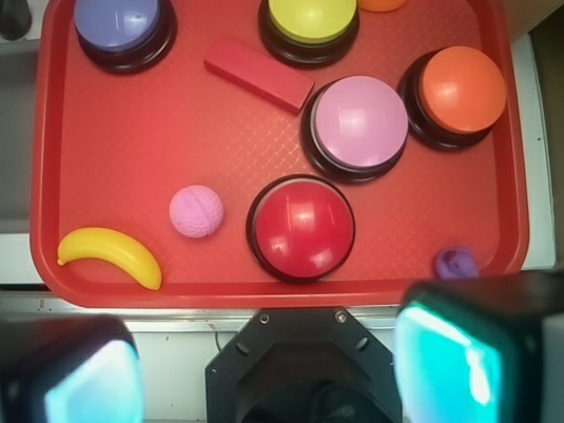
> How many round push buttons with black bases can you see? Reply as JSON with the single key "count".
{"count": 5}
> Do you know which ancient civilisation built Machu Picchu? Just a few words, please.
The Inca
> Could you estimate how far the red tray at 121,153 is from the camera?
27.9 cm
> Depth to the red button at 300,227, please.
24.6 cm
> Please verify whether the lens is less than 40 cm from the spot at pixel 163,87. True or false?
True
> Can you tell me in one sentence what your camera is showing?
I see a red tray holding colourful round push buttons, a red block, a pink ball, a toy banana and a small purple object, with parts of my gripper at the bottom.
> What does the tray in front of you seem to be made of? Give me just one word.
Plastic
